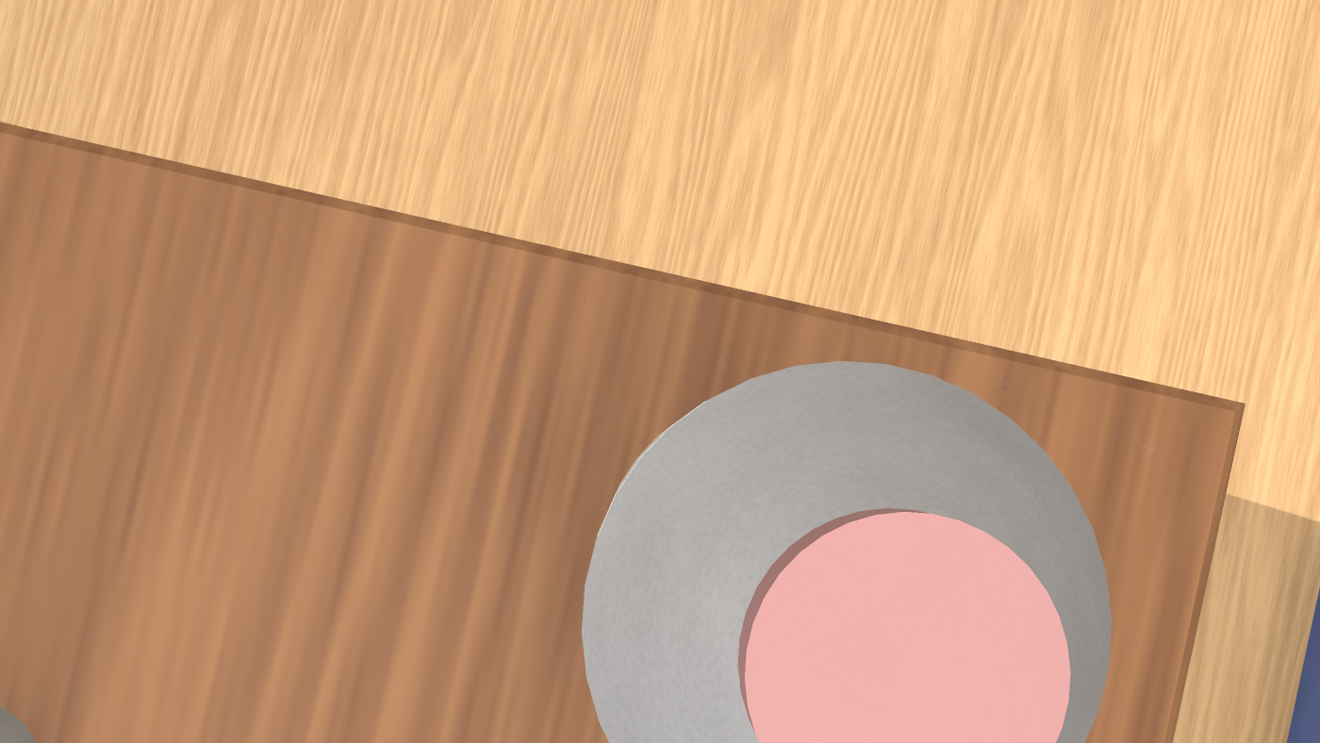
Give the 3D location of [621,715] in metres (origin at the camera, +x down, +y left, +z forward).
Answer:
(0.039, 0.004, 0.249)

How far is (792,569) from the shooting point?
0.654 ft

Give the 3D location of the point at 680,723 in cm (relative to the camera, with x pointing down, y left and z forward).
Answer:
(3.8, -0.2, 23.6)

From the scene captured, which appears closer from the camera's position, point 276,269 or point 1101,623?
point 1101,623

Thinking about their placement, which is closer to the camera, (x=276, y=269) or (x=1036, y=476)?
(x=1036, y=476)

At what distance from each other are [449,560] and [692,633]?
0.522 ft

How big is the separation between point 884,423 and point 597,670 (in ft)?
0.147

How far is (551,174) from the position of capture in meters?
1.165

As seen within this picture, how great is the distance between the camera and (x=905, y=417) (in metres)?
0.244

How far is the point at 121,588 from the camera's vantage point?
0.383 meters

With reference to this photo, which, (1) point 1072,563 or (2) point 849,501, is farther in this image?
(1) point 1072,563

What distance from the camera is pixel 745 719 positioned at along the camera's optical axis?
22.3cm

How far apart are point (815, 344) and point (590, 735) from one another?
80 millimetres

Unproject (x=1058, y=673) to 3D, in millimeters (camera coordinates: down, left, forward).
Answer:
(28, -37, 199)

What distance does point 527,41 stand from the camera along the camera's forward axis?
116.8 centimetres

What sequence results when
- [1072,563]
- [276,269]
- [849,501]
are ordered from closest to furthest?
[849,501] < [1072,563] < [276,269]

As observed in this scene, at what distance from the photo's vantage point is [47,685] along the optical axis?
38.3 centimetres

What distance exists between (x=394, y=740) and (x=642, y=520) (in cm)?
15.0

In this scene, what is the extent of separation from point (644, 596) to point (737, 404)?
1.03 inches

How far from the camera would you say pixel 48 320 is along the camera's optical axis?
1.263 feet

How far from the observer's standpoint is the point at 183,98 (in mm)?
1165

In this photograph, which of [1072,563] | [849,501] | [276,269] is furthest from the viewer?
[276,269]

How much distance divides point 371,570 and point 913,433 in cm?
16.6
